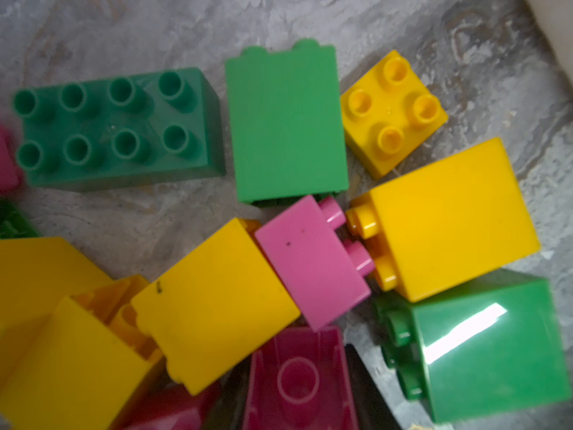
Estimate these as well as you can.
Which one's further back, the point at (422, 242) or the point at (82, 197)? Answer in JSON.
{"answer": "point at (82, 197)"}
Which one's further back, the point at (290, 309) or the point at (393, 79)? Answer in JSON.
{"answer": "point at (393, 79)"}
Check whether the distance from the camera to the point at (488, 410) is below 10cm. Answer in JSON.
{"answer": true}
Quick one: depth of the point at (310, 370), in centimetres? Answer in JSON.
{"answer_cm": 7.5}
